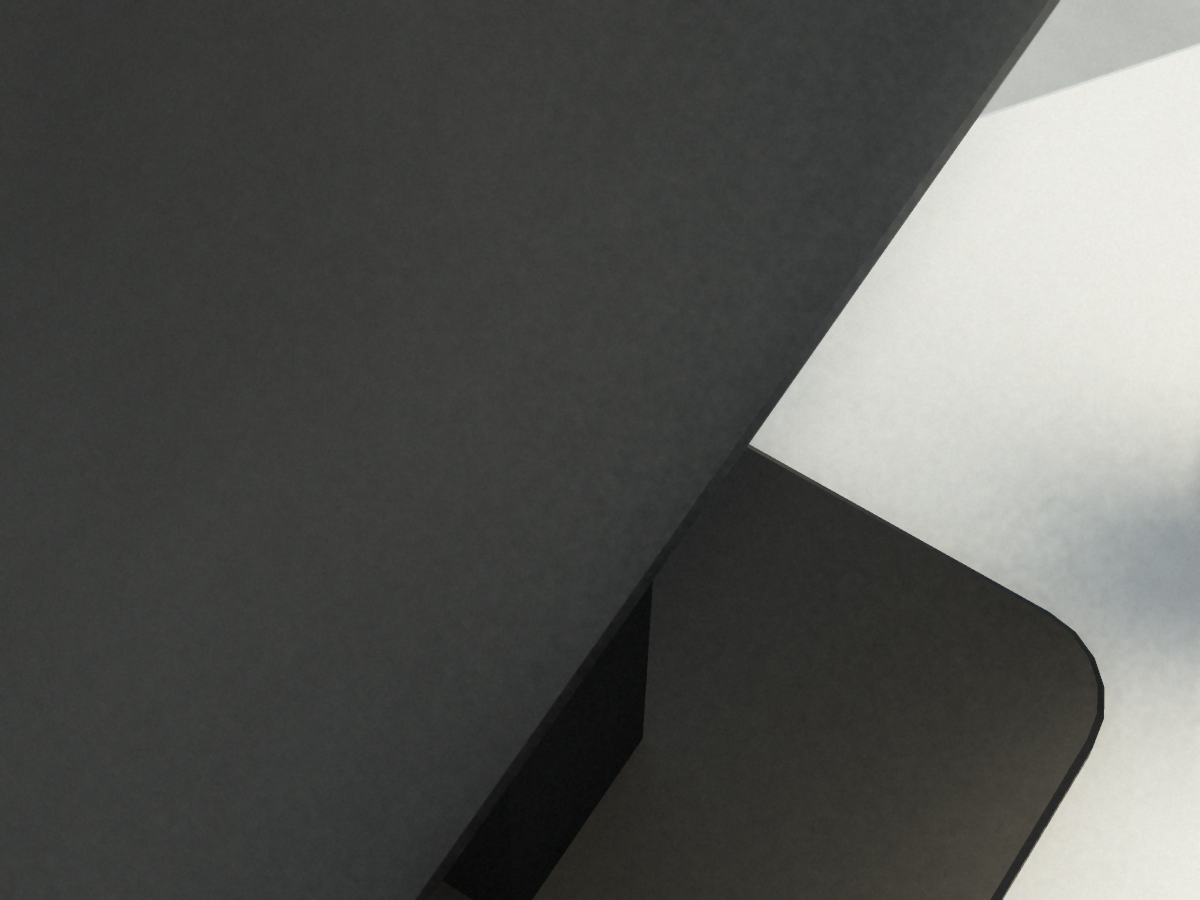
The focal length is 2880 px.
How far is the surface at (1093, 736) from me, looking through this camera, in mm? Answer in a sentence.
The surface at (1093, 736) lies at roughly 683 millimetres from the camera.
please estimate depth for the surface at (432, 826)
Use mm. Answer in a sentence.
Judging by eye, the surface at (432, 826) is 500 millimetres from the camera.
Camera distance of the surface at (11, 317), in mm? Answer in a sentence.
The distance from the camera to the surface at (11, 317) comes out to 265 millimetres.
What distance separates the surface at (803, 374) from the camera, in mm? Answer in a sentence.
In camera coordinates, the surface at (803, 374) has a depth of 739 millimetres.
